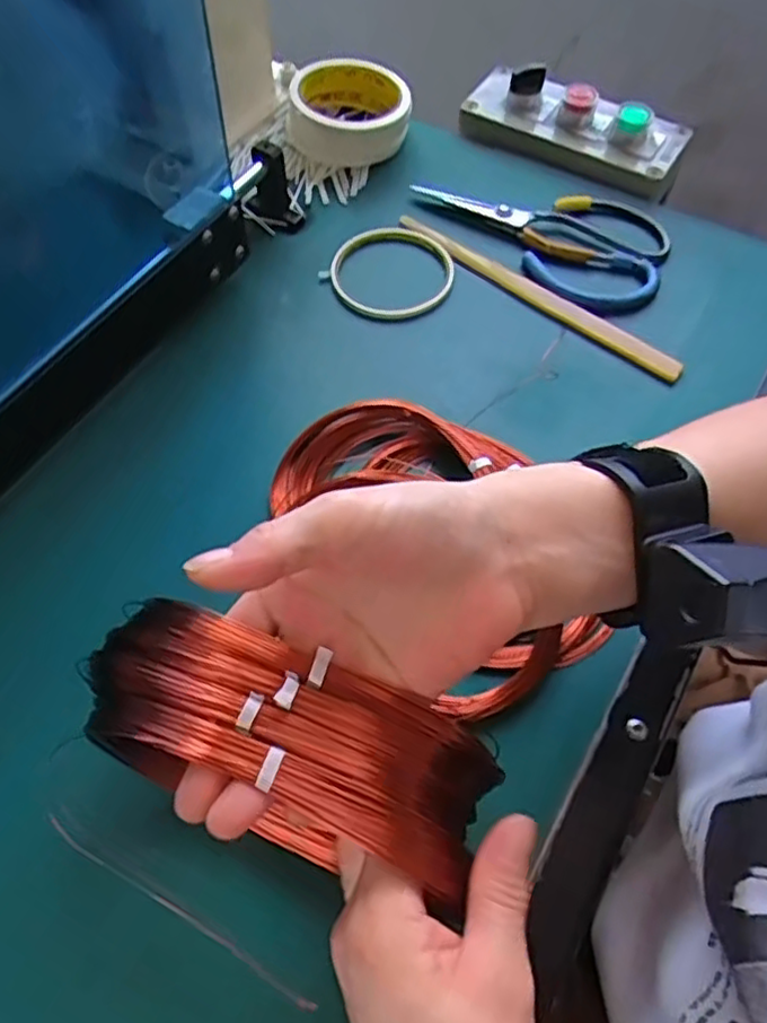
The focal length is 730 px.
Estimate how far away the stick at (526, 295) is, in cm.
49.7
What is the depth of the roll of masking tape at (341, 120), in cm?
56.7
